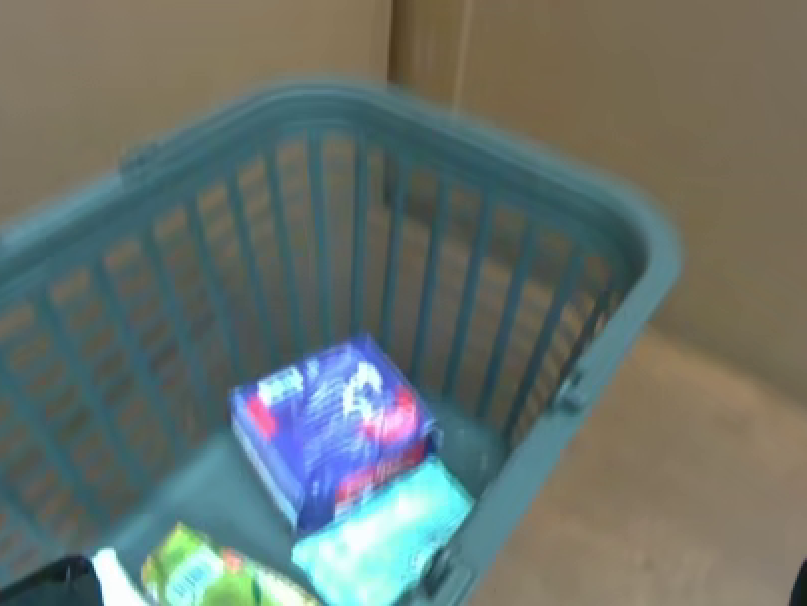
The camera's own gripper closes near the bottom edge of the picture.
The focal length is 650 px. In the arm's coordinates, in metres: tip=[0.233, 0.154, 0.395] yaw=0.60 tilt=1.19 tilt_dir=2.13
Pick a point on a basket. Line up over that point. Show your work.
Basket: pixel (15, 378)
Going straight down, the gripper lands: below the picture
Gap right in the picture ≈ -0.212 m
Gap up in the picture ≈ 0.195 m
Picture right, in the arm's axes = (cos(yaw), sin(yaw)) = (cos(0.60), sin(0.60)) = (0.825, 0.565)
Picture up, in the arm's axes = (-sin(yaw), cos(yaw)) = (-0.565, 0.825)
Move = gap right * picture right + gap up * picture up = -0.212 * (0.825, 0.565) + 0.195 * (-0.565, 0.825) = (-0.285, 0.041) m
Goal = tip + move = (0.233, 0.154) + (-0.285, 0.041) = (-0.052, 0.195) m
Length of the move = sqrt((-0.285)^2 + 0.041^2) = 0.288 m
Already lined up (within 0.02 m)? 0.288 >= 0.02, so no
